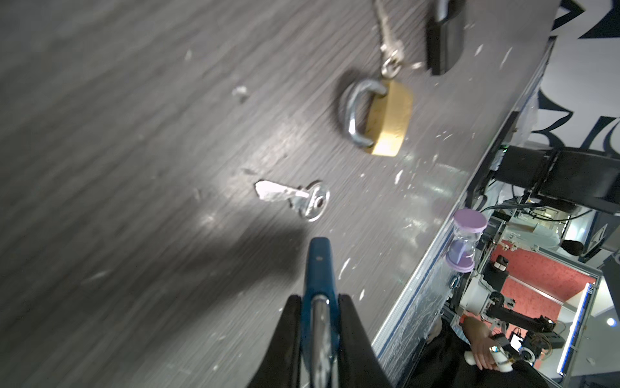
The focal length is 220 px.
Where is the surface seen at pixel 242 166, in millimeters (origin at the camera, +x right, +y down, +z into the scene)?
(-26, -6, 75)

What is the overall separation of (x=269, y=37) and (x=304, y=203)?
6.1 centimetres

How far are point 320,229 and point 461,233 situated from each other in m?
0.33

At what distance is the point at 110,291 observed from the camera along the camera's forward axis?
0.06m

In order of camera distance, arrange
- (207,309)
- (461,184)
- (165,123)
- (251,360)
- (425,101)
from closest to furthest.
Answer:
(165,123) → (207,309) → (251,360) → (425,101) → (461,184)

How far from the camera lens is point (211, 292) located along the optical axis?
8.4 centimetres

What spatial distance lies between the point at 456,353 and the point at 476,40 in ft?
3.35

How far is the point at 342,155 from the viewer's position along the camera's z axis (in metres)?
0.11

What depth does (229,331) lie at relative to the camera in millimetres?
97

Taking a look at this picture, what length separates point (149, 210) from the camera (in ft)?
0.20

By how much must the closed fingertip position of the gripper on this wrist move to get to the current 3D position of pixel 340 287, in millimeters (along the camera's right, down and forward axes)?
(18, 20, 67)

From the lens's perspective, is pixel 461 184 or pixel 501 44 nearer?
pixel 501 44

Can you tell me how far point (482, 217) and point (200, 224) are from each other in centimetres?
39.9

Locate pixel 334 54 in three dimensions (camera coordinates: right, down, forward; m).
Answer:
(0.007, -0.049, 0.086)

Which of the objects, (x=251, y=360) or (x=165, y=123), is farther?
(x=251, y=360)

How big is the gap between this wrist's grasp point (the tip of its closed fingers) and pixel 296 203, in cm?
4.4

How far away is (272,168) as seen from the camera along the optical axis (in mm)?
84

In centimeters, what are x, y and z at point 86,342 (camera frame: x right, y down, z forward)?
(-6.5, 4.1, 6.1)

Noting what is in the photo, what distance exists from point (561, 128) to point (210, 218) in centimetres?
85.8

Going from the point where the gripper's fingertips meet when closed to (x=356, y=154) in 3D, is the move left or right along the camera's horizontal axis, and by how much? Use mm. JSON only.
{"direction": "right", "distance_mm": 22}

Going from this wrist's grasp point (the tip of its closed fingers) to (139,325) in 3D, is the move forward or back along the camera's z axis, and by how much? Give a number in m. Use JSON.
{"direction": "back", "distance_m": 0.025}

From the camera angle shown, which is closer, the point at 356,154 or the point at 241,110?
the point at 241,110

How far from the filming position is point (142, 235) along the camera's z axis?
6.2 centimetres

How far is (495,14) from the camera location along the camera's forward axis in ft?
0.63

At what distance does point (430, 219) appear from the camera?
0.27 meters

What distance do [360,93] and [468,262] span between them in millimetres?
399

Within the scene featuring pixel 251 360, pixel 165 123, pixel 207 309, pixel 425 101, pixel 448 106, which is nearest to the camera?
pixel 165 123
